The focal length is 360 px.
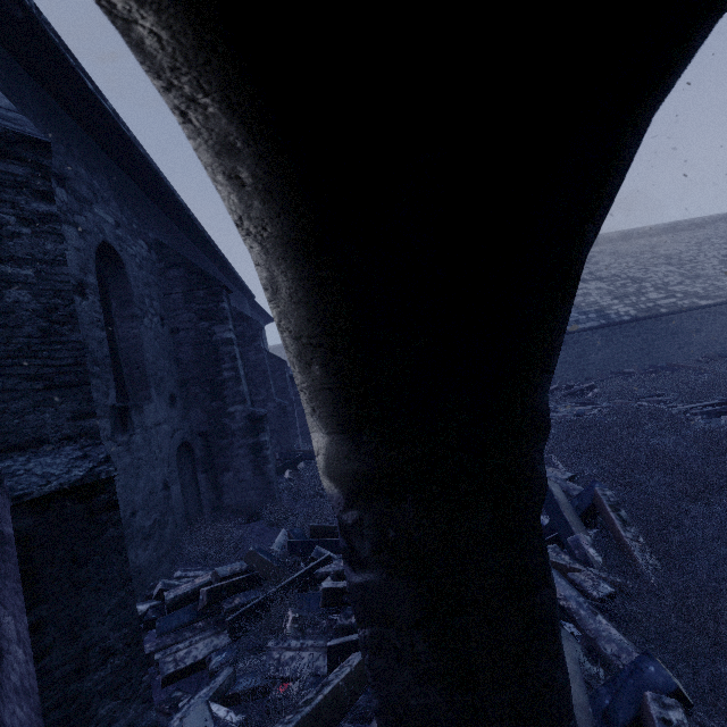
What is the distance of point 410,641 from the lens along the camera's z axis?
4.76 feet

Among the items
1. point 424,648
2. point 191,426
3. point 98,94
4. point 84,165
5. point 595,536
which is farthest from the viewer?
point 191,426

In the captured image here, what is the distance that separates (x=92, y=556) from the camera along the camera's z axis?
2.67 m

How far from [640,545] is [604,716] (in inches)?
77.7

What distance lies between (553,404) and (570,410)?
1.70 metres

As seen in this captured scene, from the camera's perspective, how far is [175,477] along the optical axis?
6.55 m

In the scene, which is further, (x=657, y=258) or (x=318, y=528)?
(x=657, y=258)

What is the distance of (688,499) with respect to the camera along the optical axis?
447 centimetres

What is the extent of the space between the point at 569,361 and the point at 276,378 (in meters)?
13.6

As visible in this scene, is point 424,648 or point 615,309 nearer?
point 424,648

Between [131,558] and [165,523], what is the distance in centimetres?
104

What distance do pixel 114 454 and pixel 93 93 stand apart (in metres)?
4.96

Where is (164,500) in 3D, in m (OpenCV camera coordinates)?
(-3.29, 2.26, 6.01)

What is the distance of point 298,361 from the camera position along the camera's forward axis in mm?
1094

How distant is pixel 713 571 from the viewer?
9.87 feet

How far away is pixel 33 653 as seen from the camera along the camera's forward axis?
233 cm

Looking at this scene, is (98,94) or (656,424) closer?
(98,94)

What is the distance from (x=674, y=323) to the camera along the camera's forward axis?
1772cm

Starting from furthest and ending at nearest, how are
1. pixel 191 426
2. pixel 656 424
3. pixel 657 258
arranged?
pixel 657 258 → pixel 656 424 → pixel 191 426

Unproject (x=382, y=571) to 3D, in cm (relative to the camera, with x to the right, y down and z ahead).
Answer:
(8, 85, 147)

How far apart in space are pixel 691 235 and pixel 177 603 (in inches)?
1285

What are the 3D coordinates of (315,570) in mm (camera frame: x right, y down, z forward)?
(-558, 2395, 4199)

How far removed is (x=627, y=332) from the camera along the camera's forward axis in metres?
17.5
